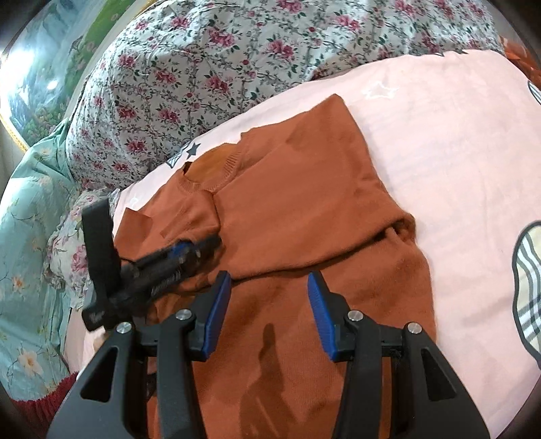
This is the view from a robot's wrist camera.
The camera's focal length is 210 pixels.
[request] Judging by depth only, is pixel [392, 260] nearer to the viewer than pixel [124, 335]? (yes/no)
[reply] no
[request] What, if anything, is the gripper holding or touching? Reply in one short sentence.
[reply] It appears to be touching the garment spread out in front of it.
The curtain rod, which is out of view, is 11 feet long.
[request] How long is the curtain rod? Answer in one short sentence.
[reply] The curtain rod is 11 feet long.
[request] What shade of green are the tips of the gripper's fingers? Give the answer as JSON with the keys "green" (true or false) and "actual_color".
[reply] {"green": false, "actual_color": "blue"}
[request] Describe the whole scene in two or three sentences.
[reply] A black gripper with blue-tipped fingers reaches over a rust-orange garment lying on a pale pink surface. Fabric with a pink and red floral print lies along the far side, and light teal fabric with a flower pattern is on the left.
